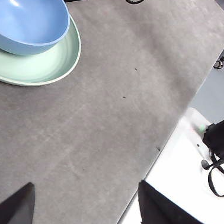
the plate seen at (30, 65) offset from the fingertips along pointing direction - 29.7 cm.
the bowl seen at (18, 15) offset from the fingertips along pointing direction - 34.9 cm.
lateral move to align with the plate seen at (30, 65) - Left 8.5 cm.
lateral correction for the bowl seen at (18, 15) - Left 10.8 cm.
